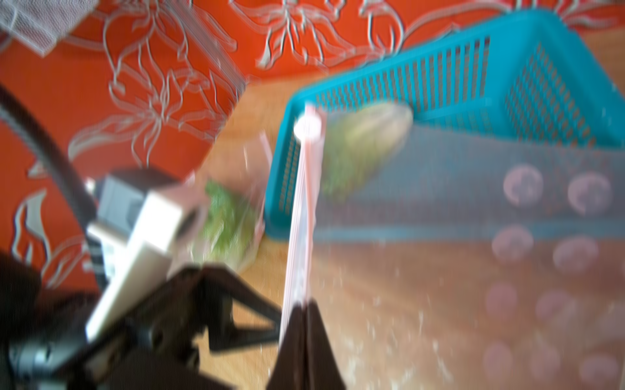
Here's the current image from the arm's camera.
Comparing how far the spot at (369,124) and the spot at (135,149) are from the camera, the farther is the spot at (135,149).
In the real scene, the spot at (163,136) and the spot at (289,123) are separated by 44.6 cm, point to point.
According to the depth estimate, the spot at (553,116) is 23.1 cm from the camera.
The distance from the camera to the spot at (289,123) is 38.8 cm.
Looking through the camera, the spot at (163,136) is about 62.4 cm away.
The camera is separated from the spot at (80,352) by 10.8 cm.
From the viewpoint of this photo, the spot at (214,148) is 67.0 cm away.
